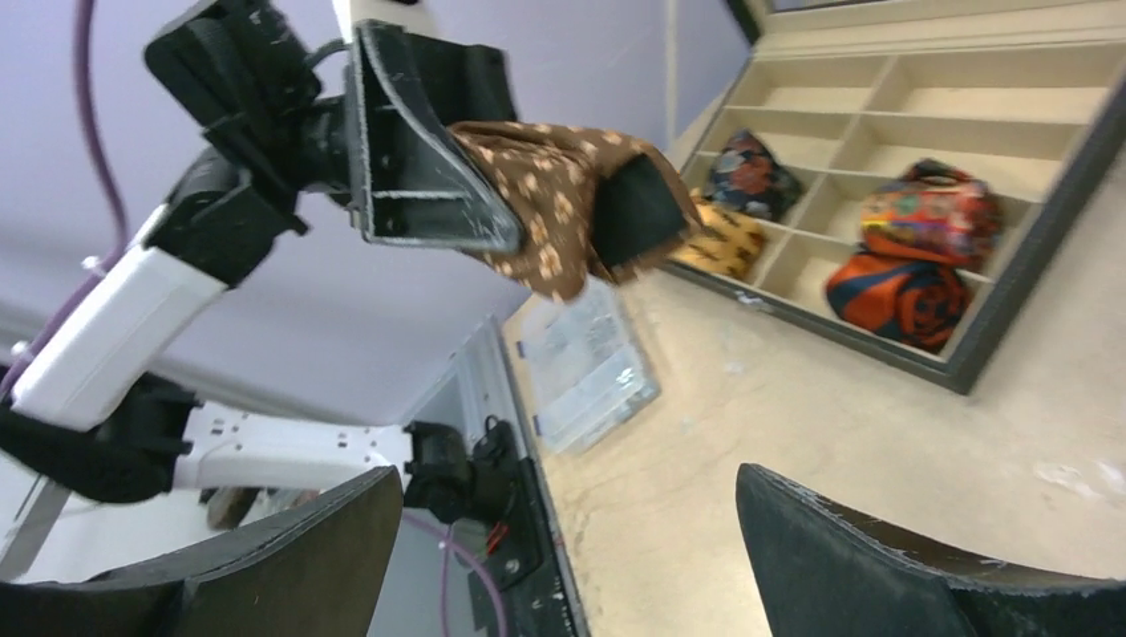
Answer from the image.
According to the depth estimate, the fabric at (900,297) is 367 mm from the camera.
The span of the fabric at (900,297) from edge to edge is 53 mm.
